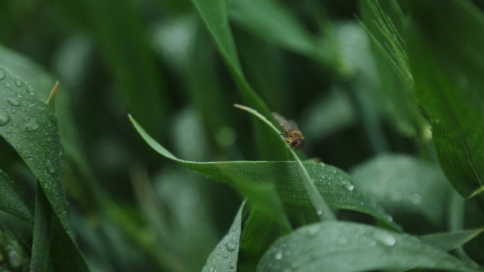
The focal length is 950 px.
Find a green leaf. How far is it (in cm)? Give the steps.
Position in the image: (281, 179)
Opposite edges: (131, 120), (390, 217)
Size in the image = √((390 − 131)² + (217 − 120)²) = 277 px
True size ≈ 5.5 cm
Depth = focal length × true size / size in the image = 950 × 5.5 / 277 = 18.9 cm
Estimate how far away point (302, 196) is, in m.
0.189
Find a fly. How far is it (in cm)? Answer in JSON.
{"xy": [290, 131], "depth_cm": 19.9}
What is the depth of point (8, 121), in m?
0.193
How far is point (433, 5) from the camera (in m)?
0.159
